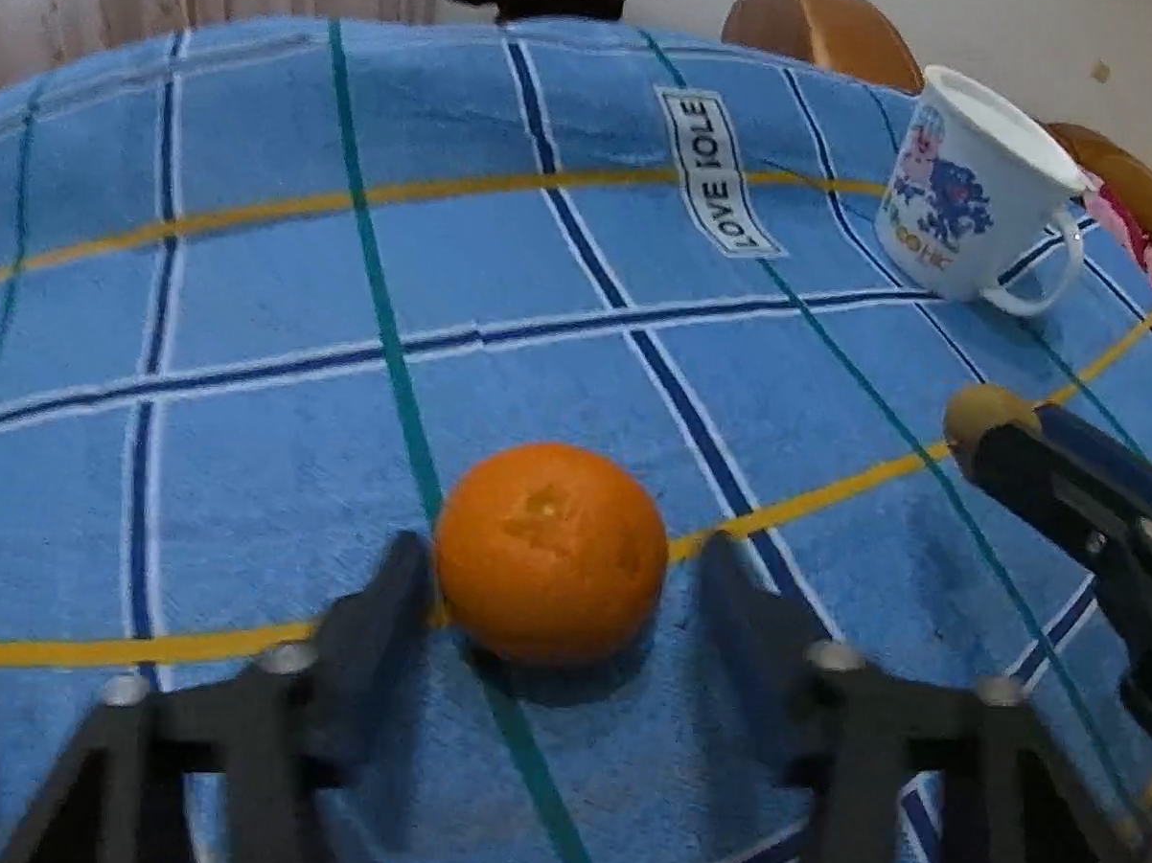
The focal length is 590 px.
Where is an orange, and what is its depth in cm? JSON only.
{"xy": [549, 542], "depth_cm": 9.9}
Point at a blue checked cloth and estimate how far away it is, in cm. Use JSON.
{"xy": [107, 399], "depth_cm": 13.7}
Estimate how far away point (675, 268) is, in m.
0.217
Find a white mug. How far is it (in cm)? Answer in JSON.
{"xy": [975, 183], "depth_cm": 20.0}
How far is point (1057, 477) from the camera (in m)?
0.089
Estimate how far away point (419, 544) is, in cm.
11.0
